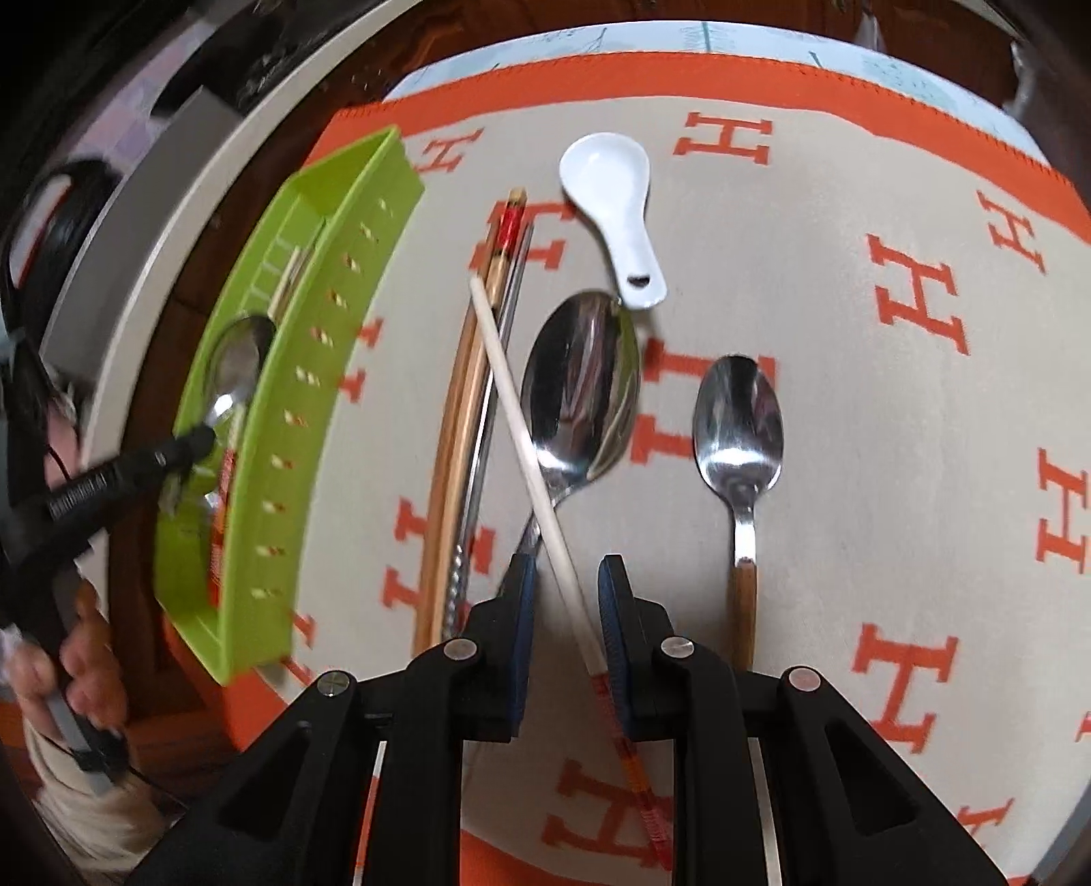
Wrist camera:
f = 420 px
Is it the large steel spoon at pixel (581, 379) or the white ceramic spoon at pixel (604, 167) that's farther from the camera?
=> the white ceramic spoon
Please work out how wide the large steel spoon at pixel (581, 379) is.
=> ~3.7 cm
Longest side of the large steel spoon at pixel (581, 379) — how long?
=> ~6.4 cm
